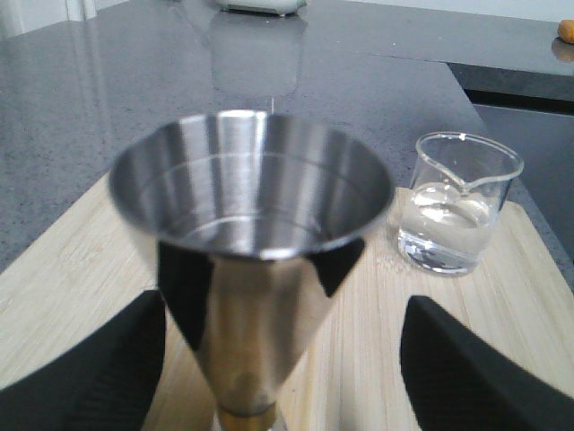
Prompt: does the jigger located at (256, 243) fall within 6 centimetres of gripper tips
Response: yes

